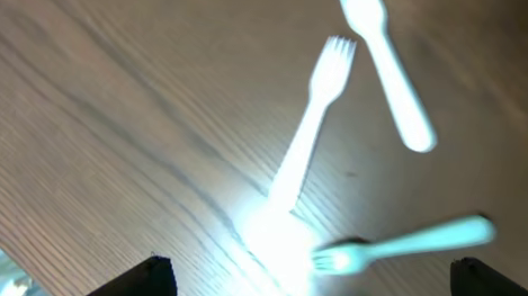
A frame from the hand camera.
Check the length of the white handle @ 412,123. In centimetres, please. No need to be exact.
Around 11 cm
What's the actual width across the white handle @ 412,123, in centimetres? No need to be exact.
Around 2 cm
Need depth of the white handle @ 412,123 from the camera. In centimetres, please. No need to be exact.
Around 31 cm
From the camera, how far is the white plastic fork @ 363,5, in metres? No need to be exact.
Around 0.31 m
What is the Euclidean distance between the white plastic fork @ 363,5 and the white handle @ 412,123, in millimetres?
Around 109 mm
